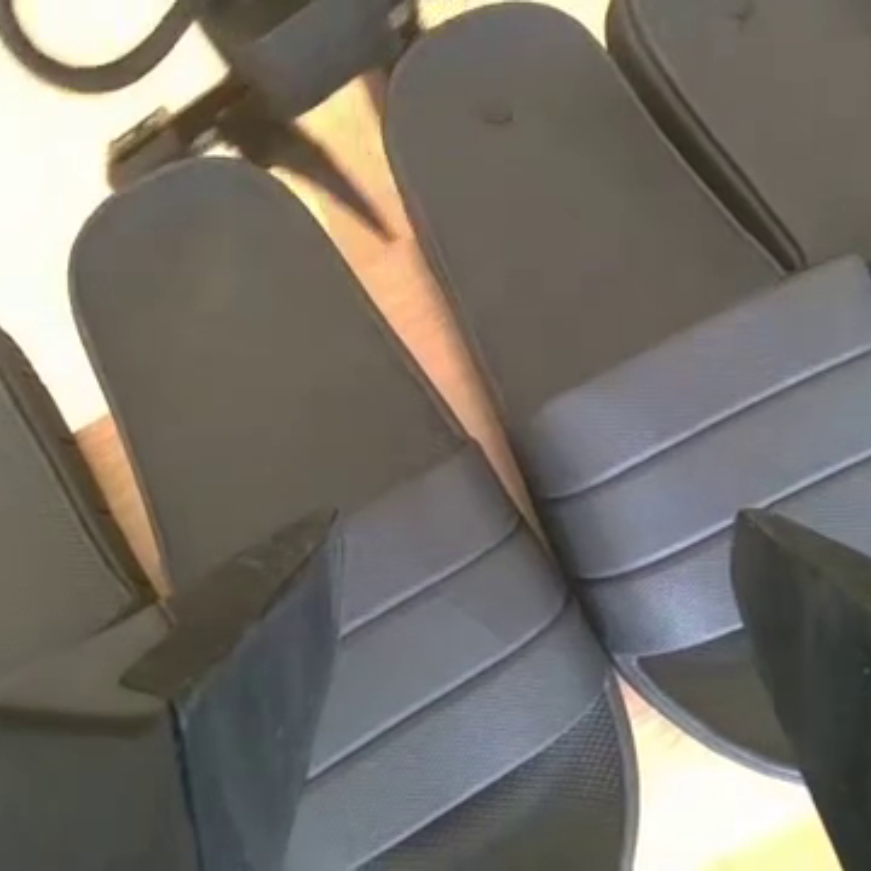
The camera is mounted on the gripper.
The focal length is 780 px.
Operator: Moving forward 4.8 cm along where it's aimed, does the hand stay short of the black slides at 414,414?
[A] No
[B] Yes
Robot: [B] Yes
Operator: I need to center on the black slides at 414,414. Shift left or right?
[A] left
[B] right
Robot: [A] left
